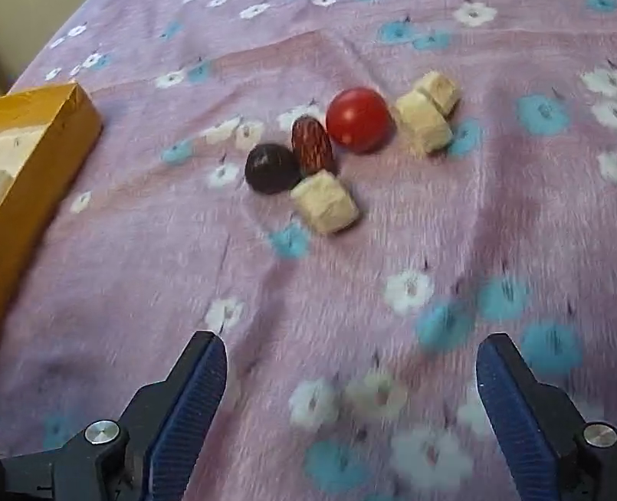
Q: is the spot at pixel x=65, y=395 closer than 28 centimetres to the camera
A: Yes.
Q: What's the camera depth reading for the spot at pixel x=160, y=57, in centimeters?
A: 35 centimetres.
Q: From this vantage point, how far off is the spot at pixel x=436, y=417, in centimeters?
A: 15 centimetres.
Q: Range to the spot at pixel x=102, y=368, in centimeters?
A: 21 centimetres.
Q: is the spot at pixel x=432, y=120 closer than 40 centimetres to the camera
A: Yes.
Q: Is the gap between the camera and the spot at pixel x=604, y=318 smaller than 20 centimetres?
A: Yes.
